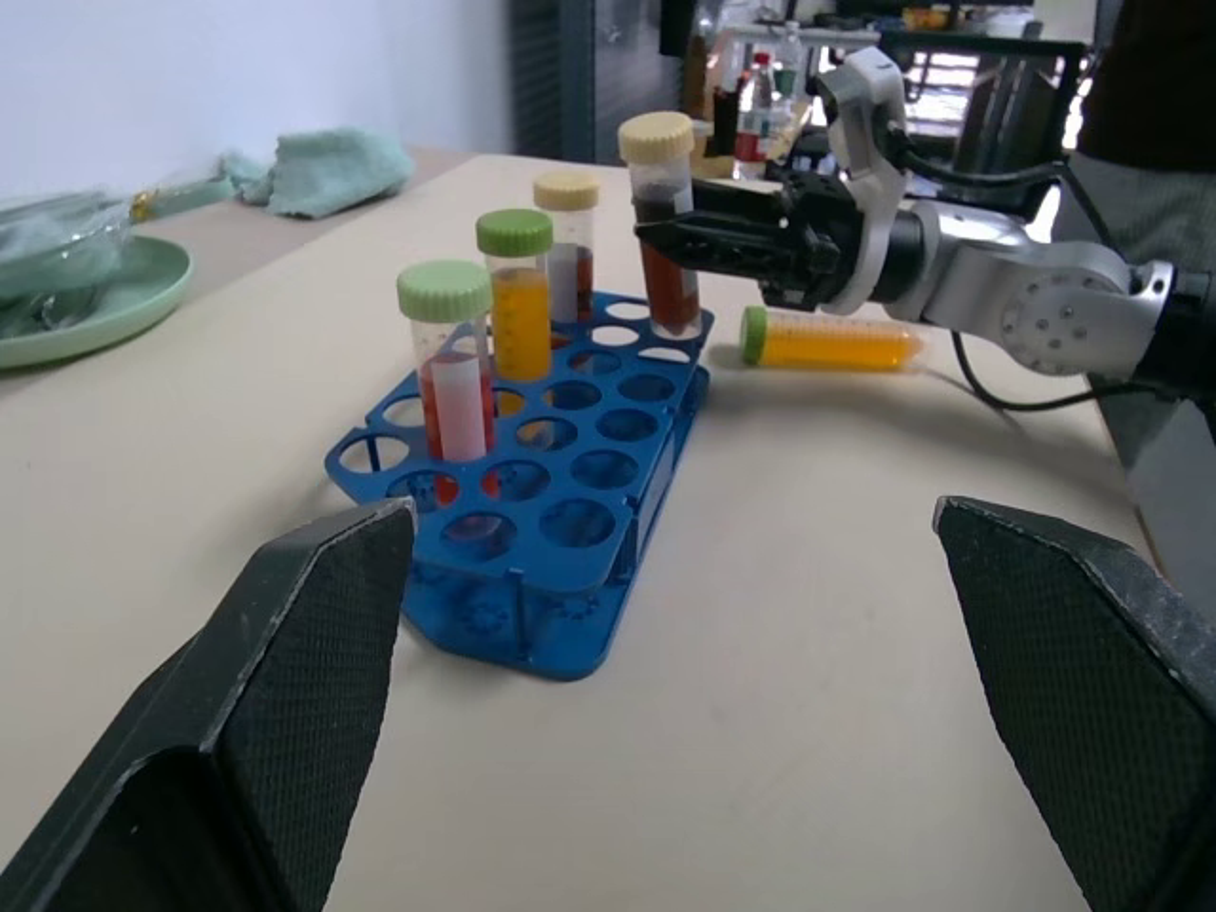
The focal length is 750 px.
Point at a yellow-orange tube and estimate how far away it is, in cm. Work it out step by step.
Location: (829, 339)
Opposite edges: (742, 334), (915, 358)
Apparent span = sqrt((915 - 742)^2 + (358 - 334)^2) = 175 px
Real span ≈ 10.9 cm
Distance = focal length * real span / apparent span = 750 * 10.9 / 175 = 46.7 cm
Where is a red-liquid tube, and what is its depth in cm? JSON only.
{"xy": [453, 371], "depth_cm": 28.2}
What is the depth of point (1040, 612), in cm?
7.9
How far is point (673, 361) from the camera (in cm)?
37.7
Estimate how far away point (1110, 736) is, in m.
0.068
